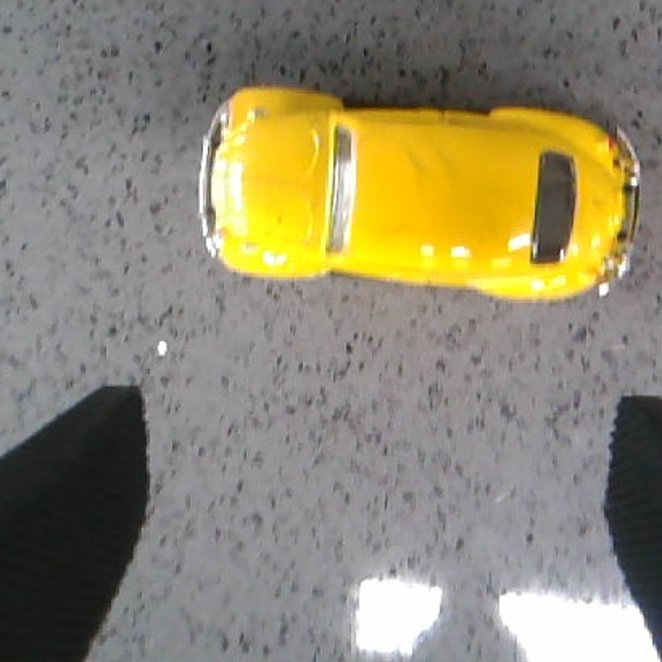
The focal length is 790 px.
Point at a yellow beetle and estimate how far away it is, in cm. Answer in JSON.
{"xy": [419, 197], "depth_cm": 18.1}
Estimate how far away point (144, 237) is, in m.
0.224
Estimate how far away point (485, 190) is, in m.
0.181
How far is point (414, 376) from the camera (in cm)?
21.9
